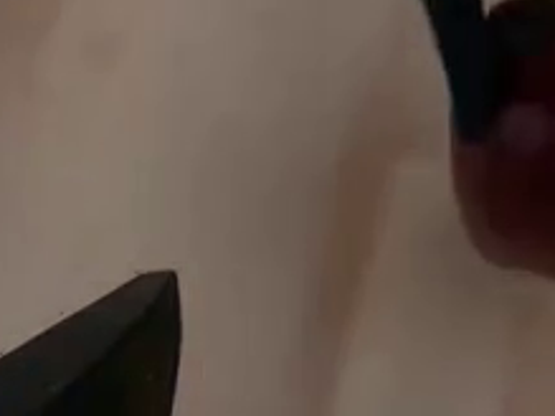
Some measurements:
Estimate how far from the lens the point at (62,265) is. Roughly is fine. Somewhere near 25 cm.
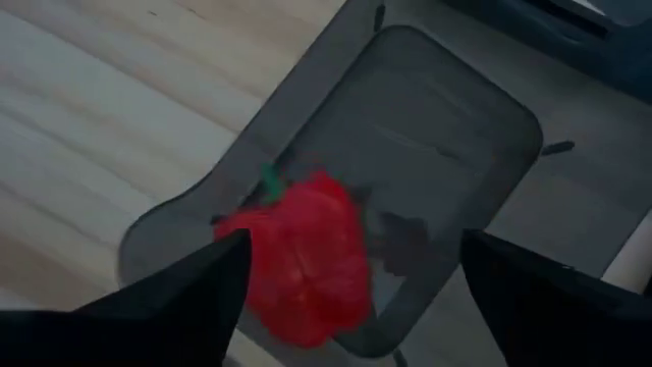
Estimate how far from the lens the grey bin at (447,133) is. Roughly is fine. Somewhere near 19 cm.
